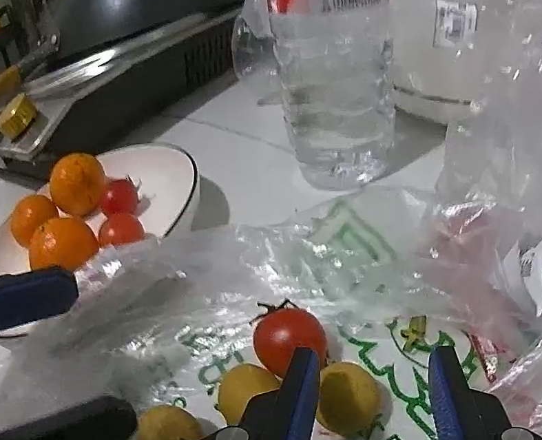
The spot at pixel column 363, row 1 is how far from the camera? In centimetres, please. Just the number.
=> 19
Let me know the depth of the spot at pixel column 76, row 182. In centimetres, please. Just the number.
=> 27
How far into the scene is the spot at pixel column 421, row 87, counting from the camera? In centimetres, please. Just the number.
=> 26
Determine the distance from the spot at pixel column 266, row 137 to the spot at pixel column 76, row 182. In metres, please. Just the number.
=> 0.15
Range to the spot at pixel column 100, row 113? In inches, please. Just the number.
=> 14
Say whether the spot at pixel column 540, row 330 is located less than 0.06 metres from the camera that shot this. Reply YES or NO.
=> NO
